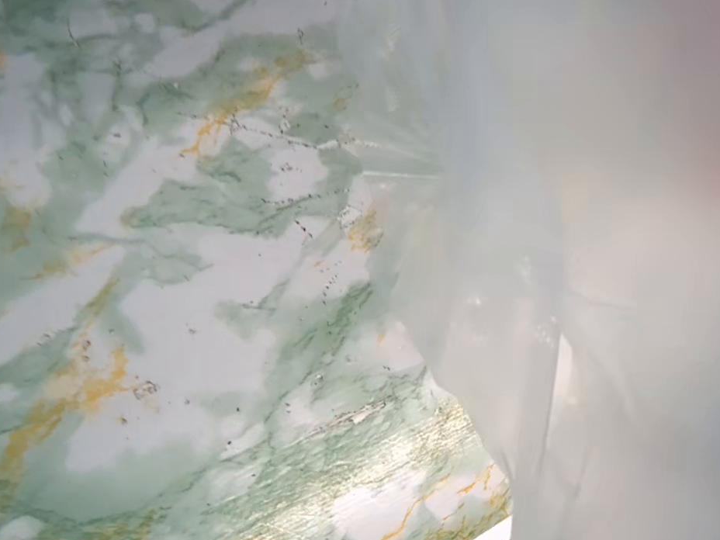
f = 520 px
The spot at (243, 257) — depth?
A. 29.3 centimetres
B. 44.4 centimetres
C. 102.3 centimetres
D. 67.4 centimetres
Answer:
A
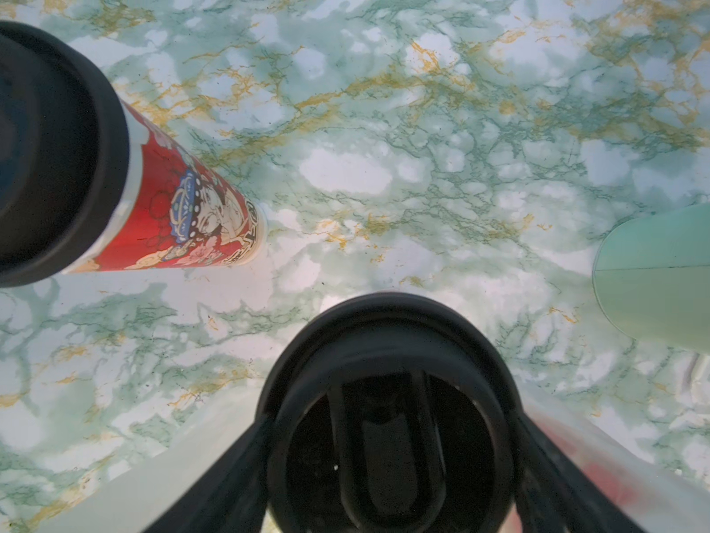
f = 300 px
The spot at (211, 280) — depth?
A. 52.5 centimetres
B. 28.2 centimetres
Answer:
B
